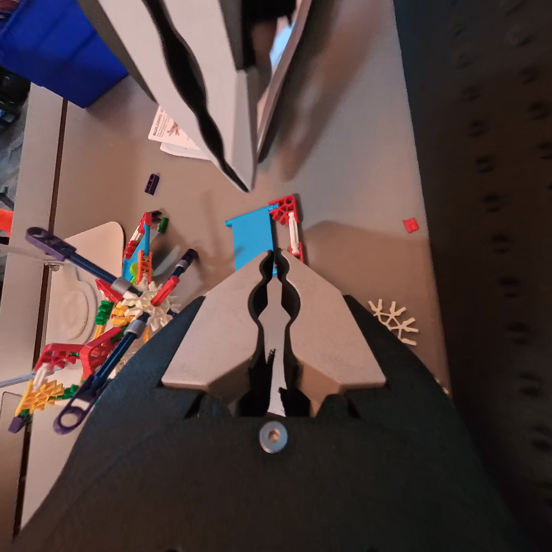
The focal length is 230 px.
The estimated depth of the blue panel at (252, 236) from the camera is twenty centimetres.
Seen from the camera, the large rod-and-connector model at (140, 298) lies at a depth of sixteen centimetres.
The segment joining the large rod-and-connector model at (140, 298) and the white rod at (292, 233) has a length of twelve centimetres.
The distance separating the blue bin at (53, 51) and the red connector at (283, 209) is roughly thirty-seven centimetres.
